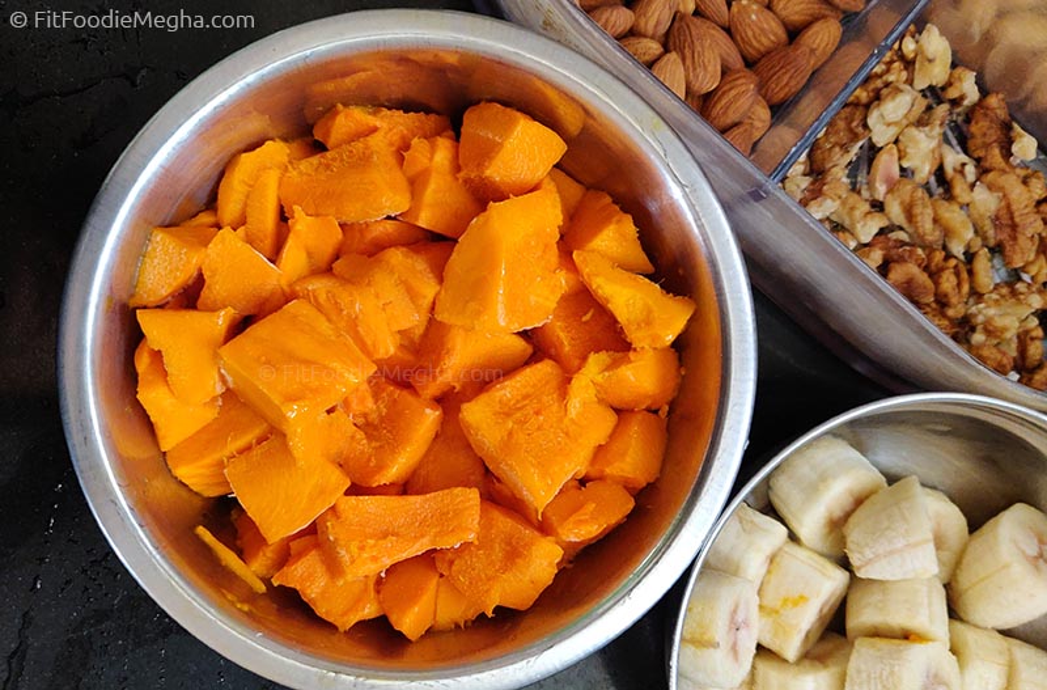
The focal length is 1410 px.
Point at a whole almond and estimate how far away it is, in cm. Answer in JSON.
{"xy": [694, 54], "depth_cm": 40.4}
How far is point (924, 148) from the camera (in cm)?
42.2
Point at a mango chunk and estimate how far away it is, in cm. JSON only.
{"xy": [397, 528], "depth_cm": 34.7}
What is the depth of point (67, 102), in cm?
42.5
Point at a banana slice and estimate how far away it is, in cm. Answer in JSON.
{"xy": [822, 491], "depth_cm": 39.9}
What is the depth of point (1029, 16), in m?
0.425
